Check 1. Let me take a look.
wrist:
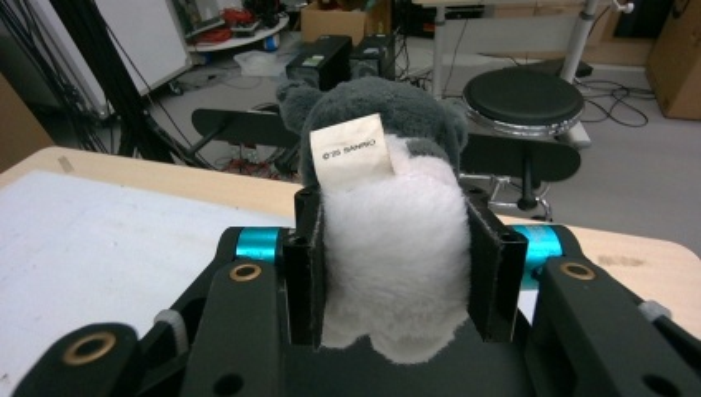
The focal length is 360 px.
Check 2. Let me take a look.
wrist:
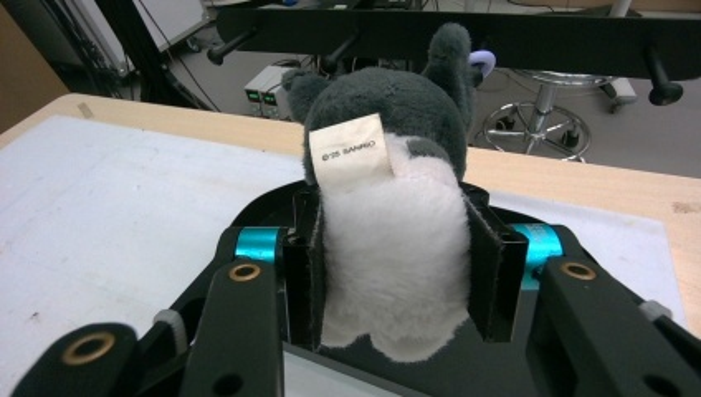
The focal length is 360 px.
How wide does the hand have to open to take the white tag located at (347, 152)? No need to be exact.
~20 millimetres
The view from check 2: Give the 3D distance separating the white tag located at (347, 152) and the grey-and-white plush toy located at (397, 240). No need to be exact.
~26 millimetres
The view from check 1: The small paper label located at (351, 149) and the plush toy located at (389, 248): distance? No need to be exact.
~28 millimetres
